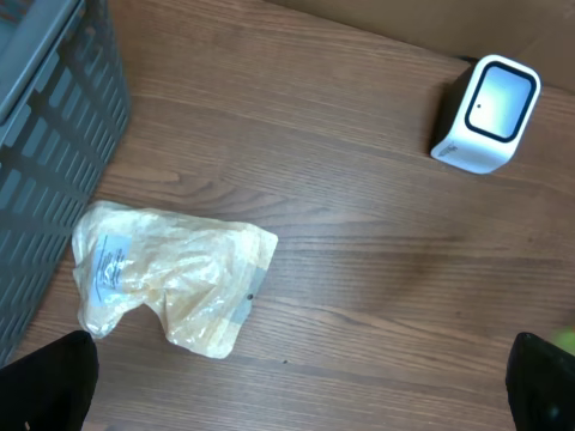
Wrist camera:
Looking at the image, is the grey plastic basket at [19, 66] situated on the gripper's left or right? left
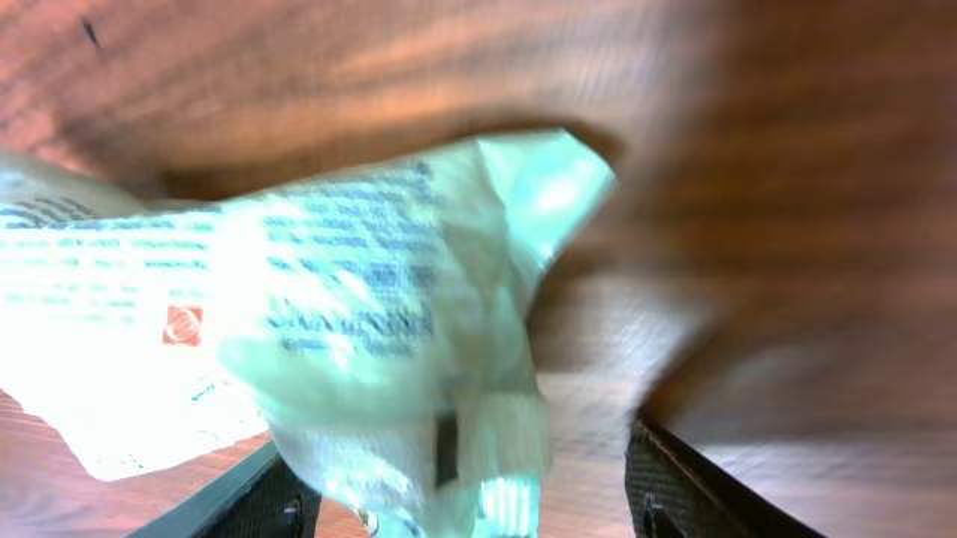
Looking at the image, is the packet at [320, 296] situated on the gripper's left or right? left
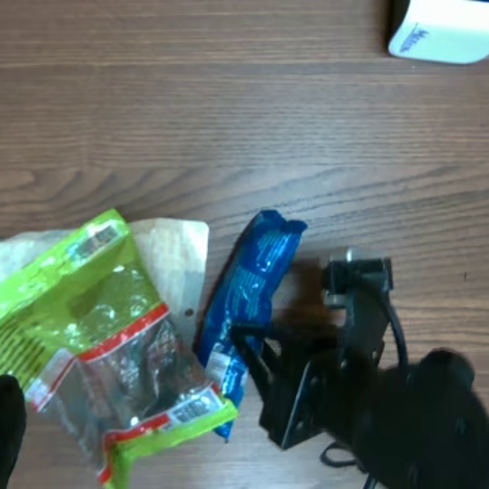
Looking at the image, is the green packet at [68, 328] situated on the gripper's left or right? left
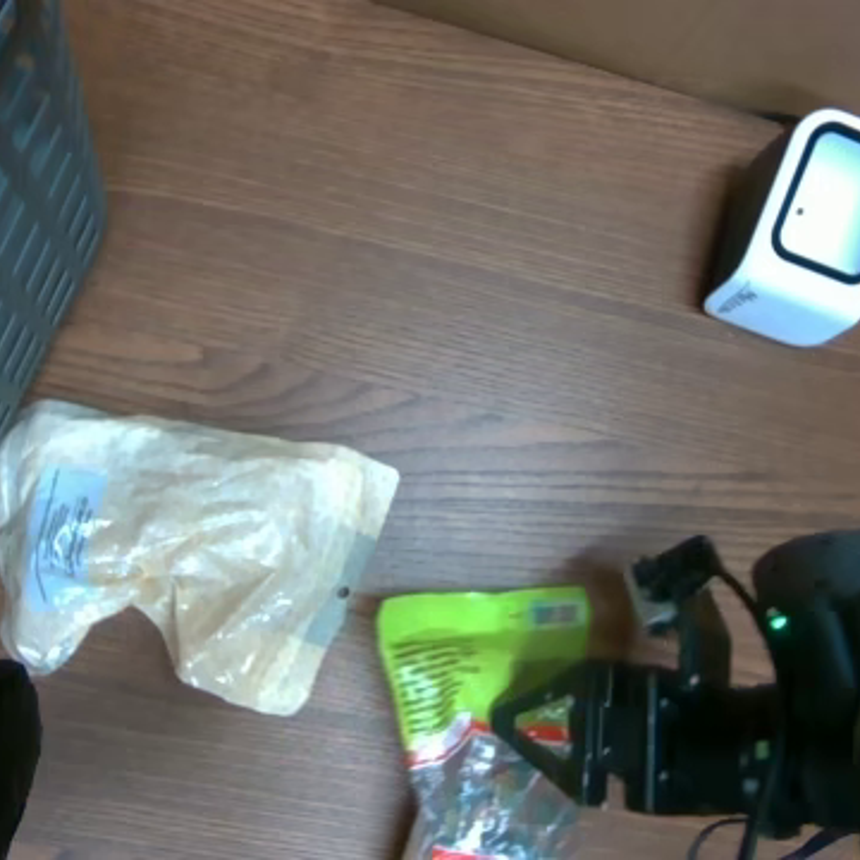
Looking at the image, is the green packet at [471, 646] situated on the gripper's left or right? right
